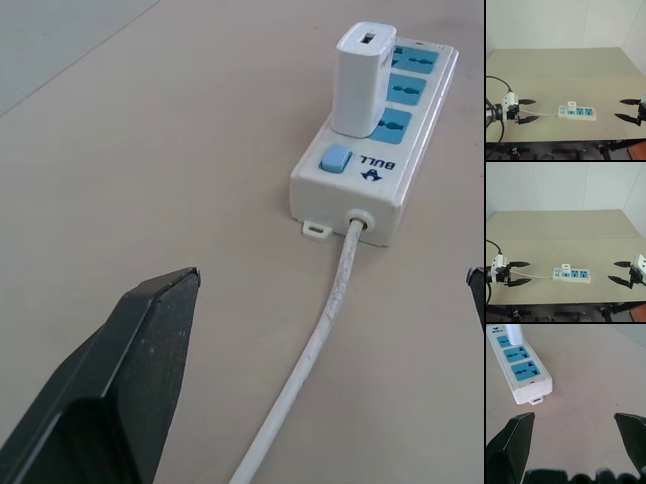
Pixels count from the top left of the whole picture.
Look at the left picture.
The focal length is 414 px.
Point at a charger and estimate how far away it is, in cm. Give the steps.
Location: (362, 81)
Edge pixels: (353, 137), (369, 22)
Span in pixels = √((369 - 353)² + (137 - 22)²) = 116 px
True span ≈ 5.5 cm
Depth = focal length · true span / span in pixels = 414 · 5.5 / 116 = 19.6 cm
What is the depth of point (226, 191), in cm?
23.8
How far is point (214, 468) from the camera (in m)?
0.143
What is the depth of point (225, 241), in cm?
21.4
